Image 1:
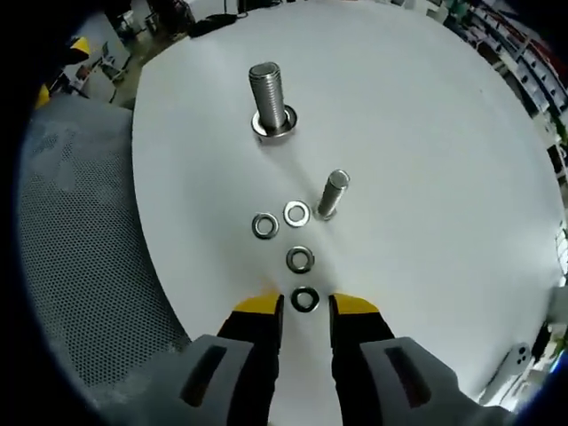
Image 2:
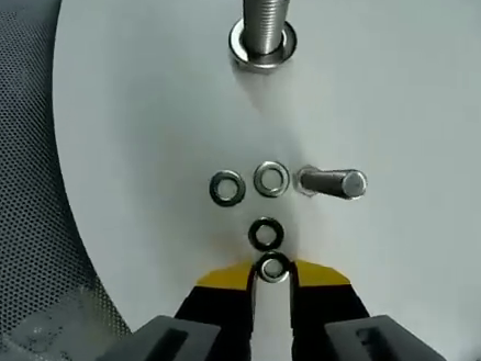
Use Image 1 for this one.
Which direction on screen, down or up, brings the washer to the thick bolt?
up
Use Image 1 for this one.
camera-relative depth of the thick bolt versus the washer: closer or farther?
closer
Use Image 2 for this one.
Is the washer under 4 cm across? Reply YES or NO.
YES
